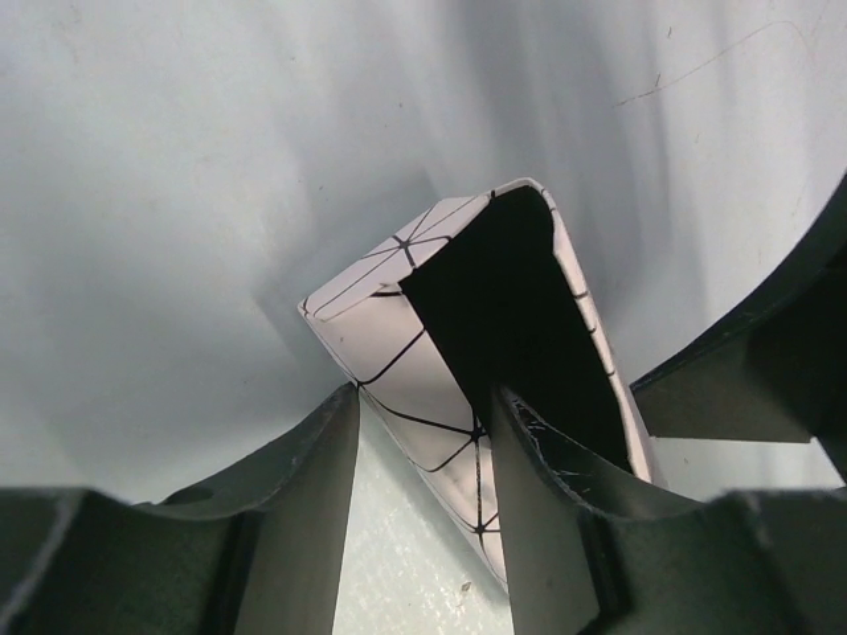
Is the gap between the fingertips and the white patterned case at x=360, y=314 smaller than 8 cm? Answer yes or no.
Yes.
